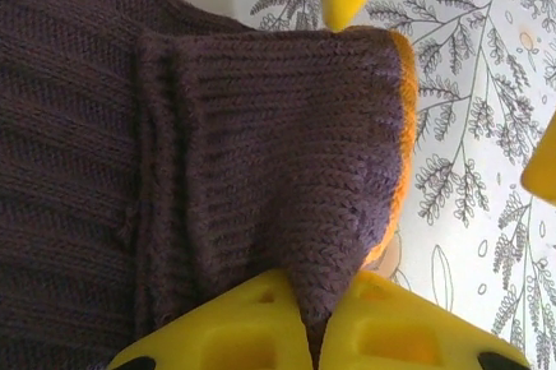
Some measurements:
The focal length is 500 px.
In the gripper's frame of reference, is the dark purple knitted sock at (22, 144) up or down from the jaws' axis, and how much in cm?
Up: 2.9 cm.
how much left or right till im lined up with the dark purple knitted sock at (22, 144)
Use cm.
Left: 5.3 cm.
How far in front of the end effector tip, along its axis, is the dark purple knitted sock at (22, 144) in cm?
~0.8 cm.
